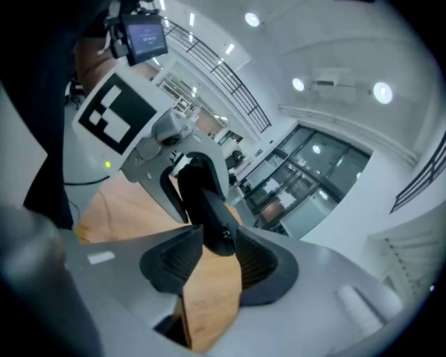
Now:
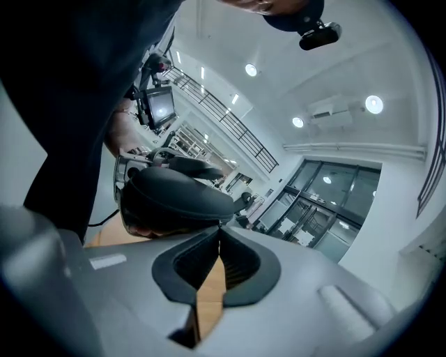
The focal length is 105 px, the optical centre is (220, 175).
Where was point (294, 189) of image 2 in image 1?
[283, 152]
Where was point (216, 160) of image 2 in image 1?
[205, 115]
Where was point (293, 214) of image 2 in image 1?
[278, 176]
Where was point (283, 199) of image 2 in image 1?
[271, 161]
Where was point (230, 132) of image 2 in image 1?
[222, 85]
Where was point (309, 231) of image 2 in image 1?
[292, 193]
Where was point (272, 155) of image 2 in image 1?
[265, 115]
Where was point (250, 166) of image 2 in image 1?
[242, 124]
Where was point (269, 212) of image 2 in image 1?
[256, 171]
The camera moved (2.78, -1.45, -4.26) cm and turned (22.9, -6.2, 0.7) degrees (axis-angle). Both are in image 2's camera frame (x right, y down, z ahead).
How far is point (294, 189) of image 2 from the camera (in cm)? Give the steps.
Same point in image 1: (283, 152)
Lens distortion: too large to triangulate
Estimated depth ≈ 374.5 cm
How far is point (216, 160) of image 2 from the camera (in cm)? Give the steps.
Same point in image 1: (205, 115)
Lens distortion: too large to triangulate
Estimated depth ≈ 664.2 cm
